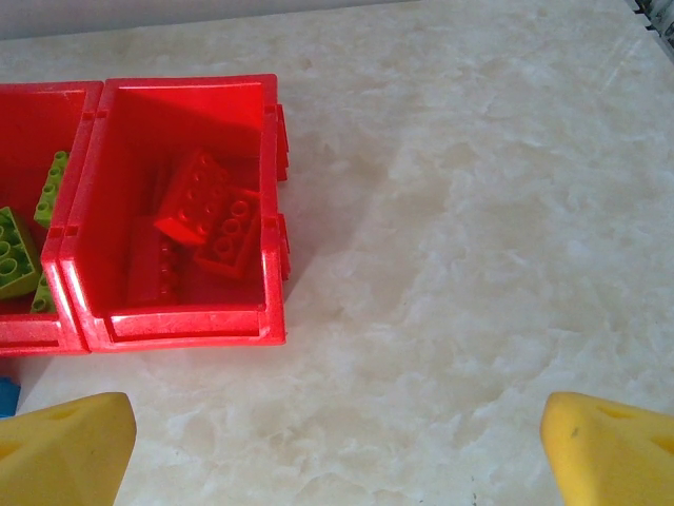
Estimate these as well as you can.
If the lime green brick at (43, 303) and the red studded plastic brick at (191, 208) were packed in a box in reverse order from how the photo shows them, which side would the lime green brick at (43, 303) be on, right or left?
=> right
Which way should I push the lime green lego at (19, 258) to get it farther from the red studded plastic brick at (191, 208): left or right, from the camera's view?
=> left
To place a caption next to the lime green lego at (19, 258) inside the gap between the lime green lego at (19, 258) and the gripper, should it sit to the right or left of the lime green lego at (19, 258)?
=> right
